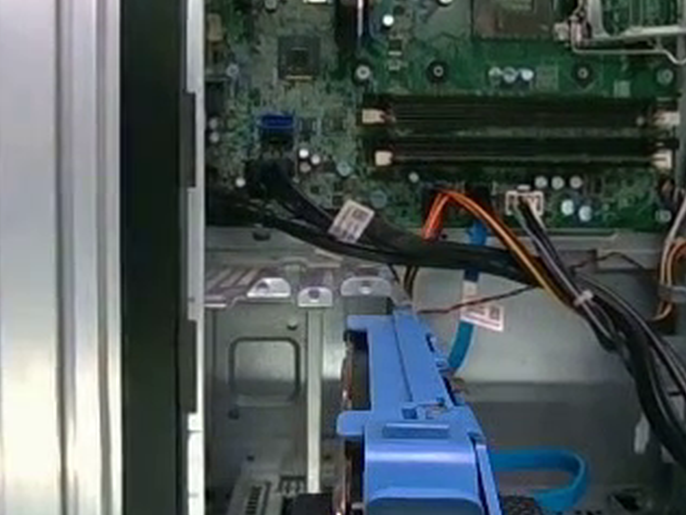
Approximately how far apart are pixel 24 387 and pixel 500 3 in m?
0.32

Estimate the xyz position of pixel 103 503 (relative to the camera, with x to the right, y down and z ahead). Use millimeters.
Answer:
(-129, 131, 471)

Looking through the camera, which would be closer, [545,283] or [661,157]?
[545,283]

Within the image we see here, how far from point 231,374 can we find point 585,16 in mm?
264

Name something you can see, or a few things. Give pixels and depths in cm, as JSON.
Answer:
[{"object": "disk", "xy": [417, 476], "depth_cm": 13.3}]

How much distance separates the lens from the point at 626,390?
1.557ft

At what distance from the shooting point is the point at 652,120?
432mm

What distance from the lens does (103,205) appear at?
1.510 ft

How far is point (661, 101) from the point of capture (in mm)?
434

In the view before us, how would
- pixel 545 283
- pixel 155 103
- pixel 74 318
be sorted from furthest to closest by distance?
pixel 74 318 > pixel 545 283 > pixel 155 103

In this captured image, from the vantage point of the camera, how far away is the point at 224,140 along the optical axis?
1.436 feet

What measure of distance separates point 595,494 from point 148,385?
291 millimetres

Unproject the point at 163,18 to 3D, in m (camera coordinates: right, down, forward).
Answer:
(-0.059, -0.079, 0.280)

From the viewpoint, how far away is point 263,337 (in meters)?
0.47

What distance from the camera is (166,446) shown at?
29.4 centimetres

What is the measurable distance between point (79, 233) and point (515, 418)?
257 millimetres

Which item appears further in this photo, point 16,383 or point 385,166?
point 16,383

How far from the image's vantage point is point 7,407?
1.536 ft
